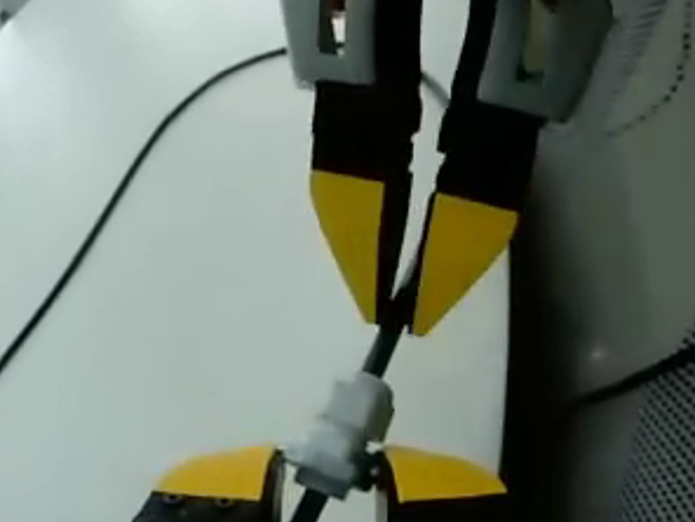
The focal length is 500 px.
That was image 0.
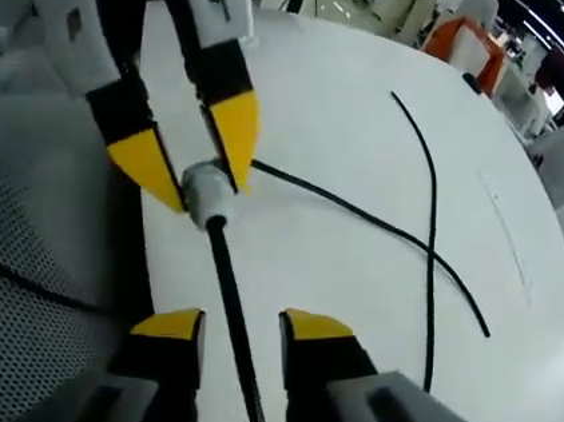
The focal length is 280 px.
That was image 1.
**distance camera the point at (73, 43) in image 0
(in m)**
0.634 m

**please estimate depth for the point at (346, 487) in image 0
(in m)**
0.111 m

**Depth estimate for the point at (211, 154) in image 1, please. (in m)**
0.264 m

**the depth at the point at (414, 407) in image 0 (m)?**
0.222 m

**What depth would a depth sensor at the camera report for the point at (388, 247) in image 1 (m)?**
0.284 m

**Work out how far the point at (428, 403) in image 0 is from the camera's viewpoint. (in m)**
0.221 m

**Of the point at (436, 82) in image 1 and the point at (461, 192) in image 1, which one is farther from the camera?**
the point at (436, 82) in image 1

